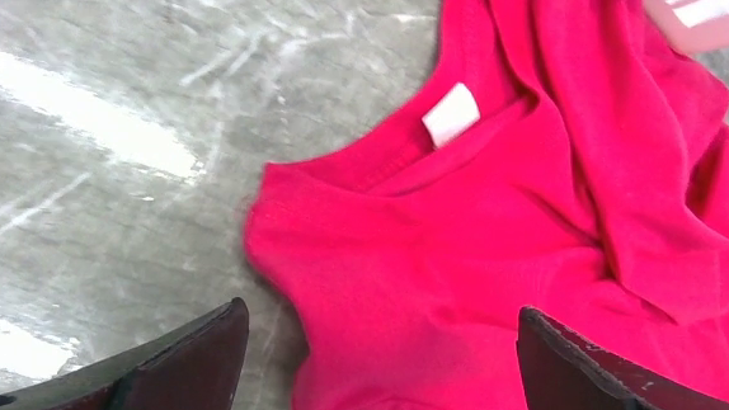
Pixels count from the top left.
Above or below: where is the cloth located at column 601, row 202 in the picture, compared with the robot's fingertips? above
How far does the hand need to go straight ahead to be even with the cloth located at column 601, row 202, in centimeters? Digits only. 11.9
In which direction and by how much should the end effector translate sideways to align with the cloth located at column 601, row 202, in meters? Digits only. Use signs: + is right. 0.116
